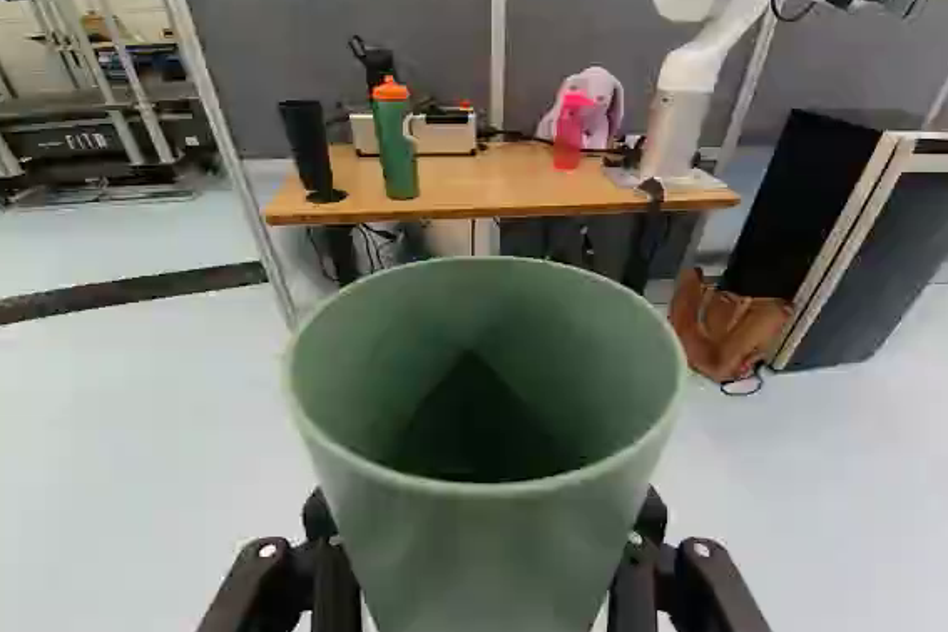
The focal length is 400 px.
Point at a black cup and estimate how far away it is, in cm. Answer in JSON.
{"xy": [308, 149], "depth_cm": 86.8}
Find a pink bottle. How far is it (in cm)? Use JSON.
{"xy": [569, 132], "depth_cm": 103.0}
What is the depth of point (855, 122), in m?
1.140
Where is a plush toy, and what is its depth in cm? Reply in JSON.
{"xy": [601, 96], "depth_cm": 108.8}
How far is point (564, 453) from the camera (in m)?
0.128
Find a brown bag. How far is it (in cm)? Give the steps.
Position in the image: (726, 328)
Endpoints: (669, 310), (774, 349)
Span in the image = sqrt((774 - 669)^2 + (349 - 310)^2) = 112 px
Real span: about 38.6 cm
Depth = focal length * real span / span in the image = 400 * 38.6 / 112 = 137.9 cm
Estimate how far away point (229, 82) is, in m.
1.177
